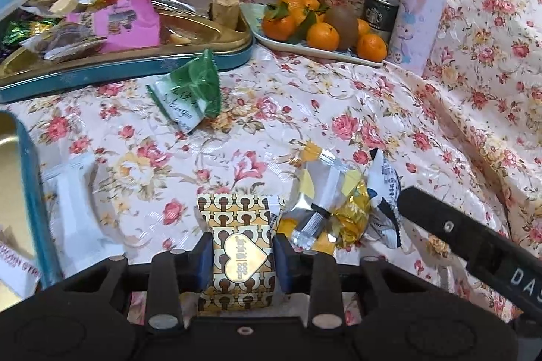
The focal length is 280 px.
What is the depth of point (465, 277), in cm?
18.4
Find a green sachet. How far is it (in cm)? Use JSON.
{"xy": [191, 96], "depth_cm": 21.0}
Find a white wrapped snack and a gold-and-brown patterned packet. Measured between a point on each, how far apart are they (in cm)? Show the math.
White wrapped snack: pixel (74, 208), depth ≈ 14.6 cm
Gold-and-brown patterned packet: pixel (236, 241), depth ≈ 14.4 cm
Gap across the image ≈ 10.1 cm
Depth gap = 14.6 − 14.4 = 0.2 cm
Total distance = √(gap across the image² + depth gap²) = √(10.1² + 0.2²) = 10.1 cm
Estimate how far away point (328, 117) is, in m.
0.25
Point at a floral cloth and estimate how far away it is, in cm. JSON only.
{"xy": [318, 126], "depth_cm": 24.7}
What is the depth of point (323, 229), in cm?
18.3
